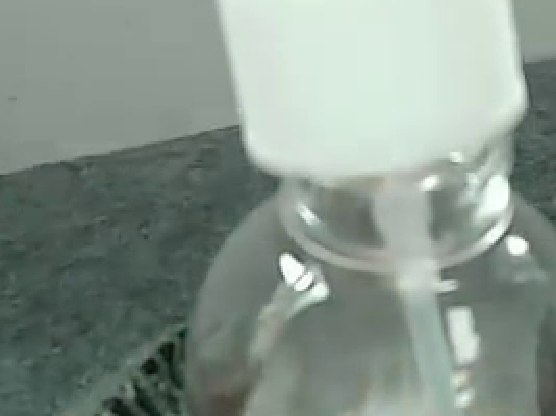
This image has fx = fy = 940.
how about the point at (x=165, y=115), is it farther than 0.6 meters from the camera no
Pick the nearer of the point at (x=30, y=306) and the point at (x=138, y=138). the point at (x=30, y=306)
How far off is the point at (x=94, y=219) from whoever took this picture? approximately 0.291 meters
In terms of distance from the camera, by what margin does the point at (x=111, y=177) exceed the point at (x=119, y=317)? approximately 0.051 meters
